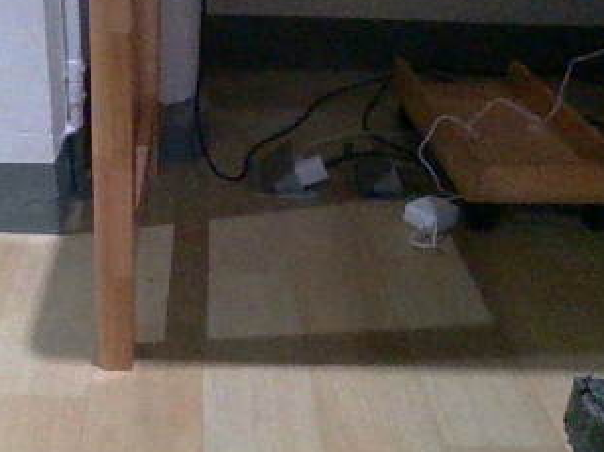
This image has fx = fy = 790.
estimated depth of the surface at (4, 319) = 90.2cm
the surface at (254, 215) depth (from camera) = 116.3cm
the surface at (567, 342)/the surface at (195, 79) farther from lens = The surface at (195, 79)
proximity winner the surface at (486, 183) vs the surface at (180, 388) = The surface at (180, 388)
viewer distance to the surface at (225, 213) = 116.0cm
